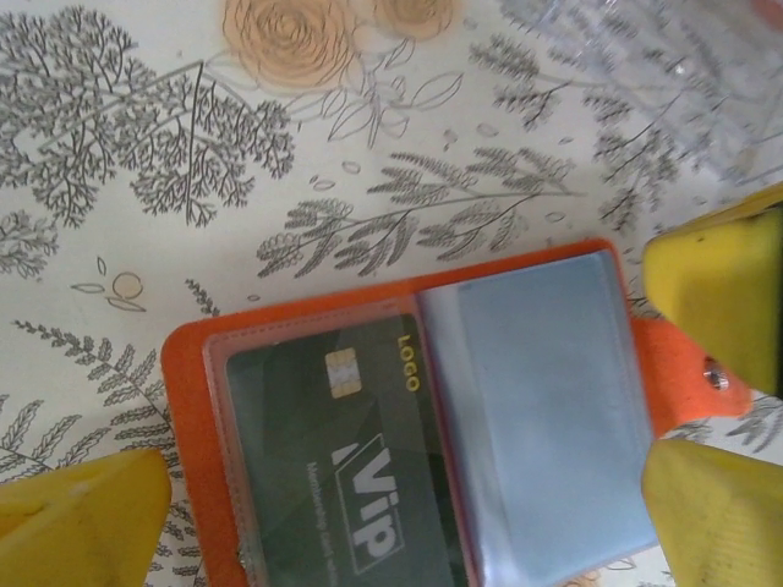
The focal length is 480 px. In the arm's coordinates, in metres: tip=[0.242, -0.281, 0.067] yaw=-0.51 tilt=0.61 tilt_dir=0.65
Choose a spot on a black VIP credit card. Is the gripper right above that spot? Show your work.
Black VIP credit card: pixel (332, 478)
Where the gripper would land: (376, 442)
Gap right in the picture: about -0.012 m
Gap up in the picture: about -0.008 m
Picture right, in the arm's axes = (cos(yaw), sin(yaw)) = (cos(-0.51), sin(-0.51)) = (0.873, -0.488)
Picture up, in the arm's axes = (-sin(yaw), cos(yaw)) = (0.488, 0.873)
Move = gap right * picture right + gap up * picture up = -0.012 * (0.873, -0.488) + (-0.008) * (0.488, 0.873) = (-0.014, -0.001) m
Target = tip + move = (0.242, -0.281) + (-0.014, -0.001) = (0.228, -0.282) m
Distance to move = sqrt((-0.014)^2 + (-0.001)^2) = 0.014 m
Lined up (within 0.02 m)? 0.014 < 0.02, so yes
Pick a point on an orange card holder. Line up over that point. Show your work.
Orange card holder: pixel (185, 405)
Where the gripper would land: (376, 442)
Gap right in the picture: about -0.046 m
Gap up in the picture: about 0.011 m
Picture right, in the arm's axes = (cos(yaw), sin(yaw)) = (cos(-0.51), sin(-0.51)) = (0.873, -0.488)
Picture up, in the arm's axes = (-sin(yaw), cos(yaw)) = (0.488, 0.873)
Move = gap right * picture right + gap up * picture up = -0.046 * (0.873, -0.488) + 0.011 * (0.488, 0.873) = (-0.035, 0.032) m
Target = tip + move = (0.242, -0.281) + (-0.035, 0.032) = (0.207, -0.249) m
Distance to move = sqrt((-0.035)^2 + 0.032^2) = 0.047 m
Lined up before the move (within 0.02 m)? 0.047 >= 0.02, so no
